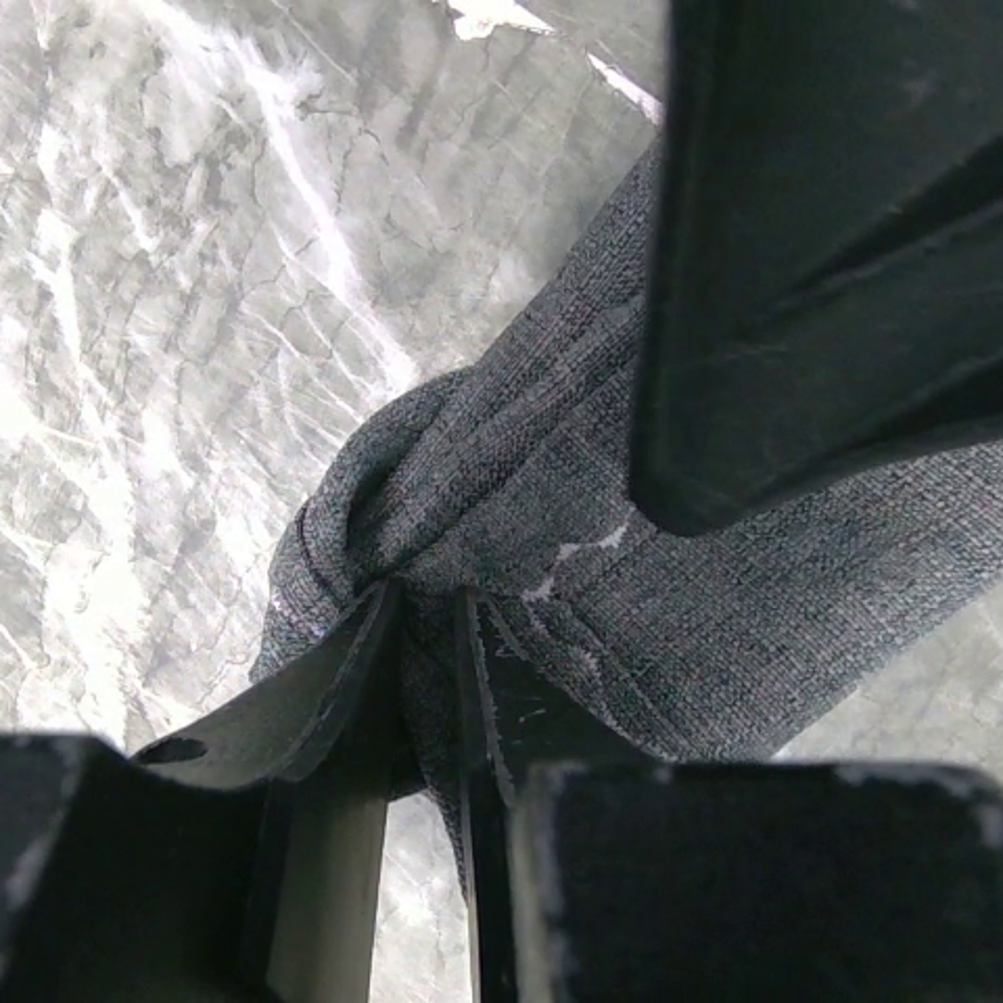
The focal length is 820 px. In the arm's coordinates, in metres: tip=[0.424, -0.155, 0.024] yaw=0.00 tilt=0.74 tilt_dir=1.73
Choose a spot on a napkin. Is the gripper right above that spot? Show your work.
Napkin: at (504, 471)
Spot straight below the gripper: (426, 603)
Offset right in the picture ≈ 0.014 m
Offset up in the picture ≈ 0.025 m
Picture right, in the arm's axes = (cos(yaw), sin(yaw)) = (cos(0.00), sin(0.00)) = (1.000, 0.000)
Picture up, in the arm's axes = (-sin(yaw), cos(yaw)) = (0.000, 1.000)
Move = offset right · picture right + offset up · picture up = 0.014 · (1.000, 0.000) + 0.025 · (0.000, 1.000) = (0.014, 0.025) m
Target = tip + move = (0.424, -0.155) + (0.014, 0.025) = (0.438, -0.130) m
Distance to move = √(0.014² + 0.025²) = 0.029 m
Lined up (within 0.02 m)? 0.029 ≥ 0.02, so no
